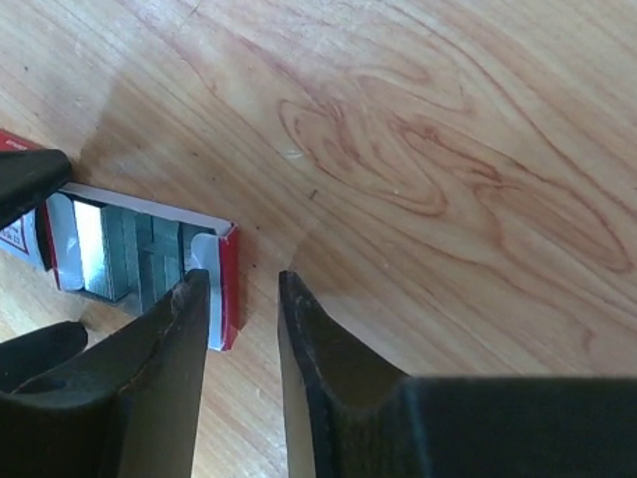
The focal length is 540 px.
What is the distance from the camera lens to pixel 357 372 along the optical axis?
0.08 metres

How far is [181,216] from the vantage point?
15.6 centimetres

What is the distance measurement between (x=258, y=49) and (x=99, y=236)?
81mm

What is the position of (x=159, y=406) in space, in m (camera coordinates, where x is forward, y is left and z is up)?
(0.082, 0.024, -0.026)

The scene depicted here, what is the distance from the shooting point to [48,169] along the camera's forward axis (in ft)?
0.51

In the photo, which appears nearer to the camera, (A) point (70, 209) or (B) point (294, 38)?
(B) point (294, 38)

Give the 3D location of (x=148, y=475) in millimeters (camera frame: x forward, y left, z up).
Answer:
(76, 24, -33)

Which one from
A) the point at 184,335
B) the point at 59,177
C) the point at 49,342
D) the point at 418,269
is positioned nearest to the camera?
the point at 184,335

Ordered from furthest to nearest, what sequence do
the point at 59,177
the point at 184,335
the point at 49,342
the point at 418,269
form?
the point at 49,342 > the point at 59,177 > the point at 418,269 > the point at 184,335

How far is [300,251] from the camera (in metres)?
0.15

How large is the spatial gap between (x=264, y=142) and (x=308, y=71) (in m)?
0.02

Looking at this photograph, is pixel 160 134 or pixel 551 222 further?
pixel 160 134

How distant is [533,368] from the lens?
0.13 metres

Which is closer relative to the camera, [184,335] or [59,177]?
[184,335]

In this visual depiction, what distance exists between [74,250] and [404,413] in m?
0.16

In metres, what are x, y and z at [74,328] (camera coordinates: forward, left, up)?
(0.198, 0.092, -0.034)

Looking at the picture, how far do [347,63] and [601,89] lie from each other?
50 millimetres

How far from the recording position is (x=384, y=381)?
0.08 metres

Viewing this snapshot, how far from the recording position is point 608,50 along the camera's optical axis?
3.97 inches

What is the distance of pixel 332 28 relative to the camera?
119mm

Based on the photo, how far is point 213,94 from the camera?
13.8 cm

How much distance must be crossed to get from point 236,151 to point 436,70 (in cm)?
5.6

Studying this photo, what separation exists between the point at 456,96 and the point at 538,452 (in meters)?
0.09
